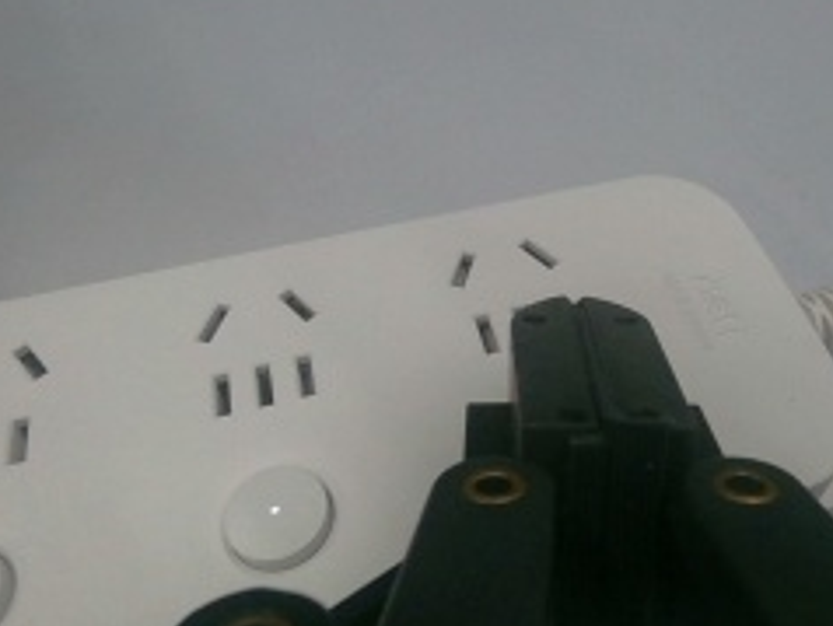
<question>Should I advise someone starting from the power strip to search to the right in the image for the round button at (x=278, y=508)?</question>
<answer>yes</answer>
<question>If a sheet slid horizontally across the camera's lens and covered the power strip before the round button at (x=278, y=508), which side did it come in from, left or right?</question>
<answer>left</answer>
